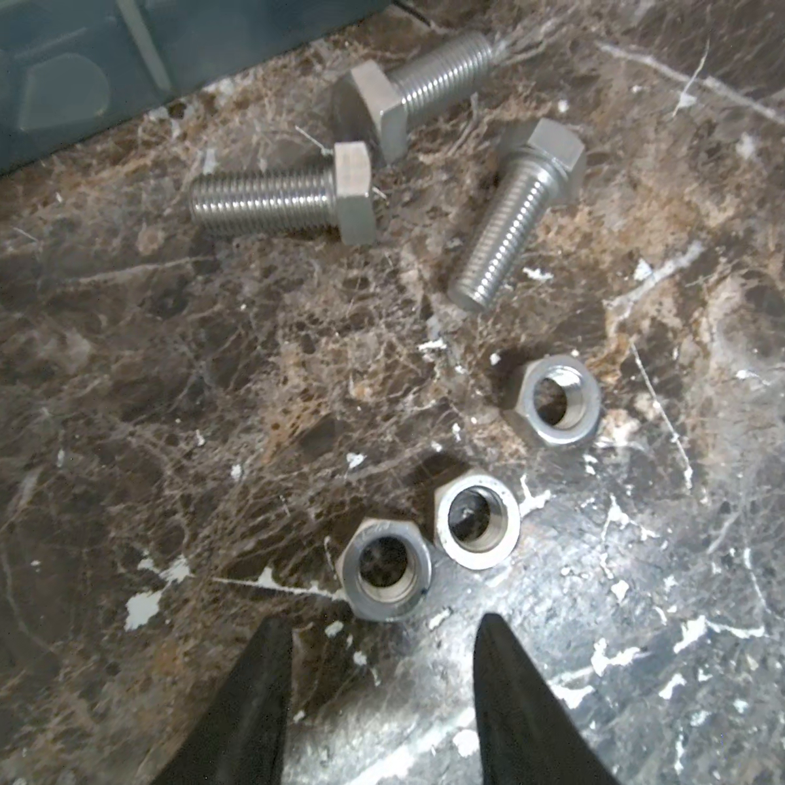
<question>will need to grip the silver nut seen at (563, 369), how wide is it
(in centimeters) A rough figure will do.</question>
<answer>Around 3 centimeters across.</answer>
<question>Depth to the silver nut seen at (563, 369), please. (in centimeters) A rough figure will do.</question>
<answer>The silver nut seen at (563, 369) sits about 13 centimeters away.</answer>
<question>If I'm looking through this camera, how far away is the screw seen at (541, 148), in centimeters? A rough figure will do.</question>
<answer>12 centimeters, roughly.</answer>
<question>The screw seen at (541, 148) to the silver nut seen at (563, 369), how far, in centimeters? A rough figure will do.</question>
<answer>Just about 6 centimeters.</answer>
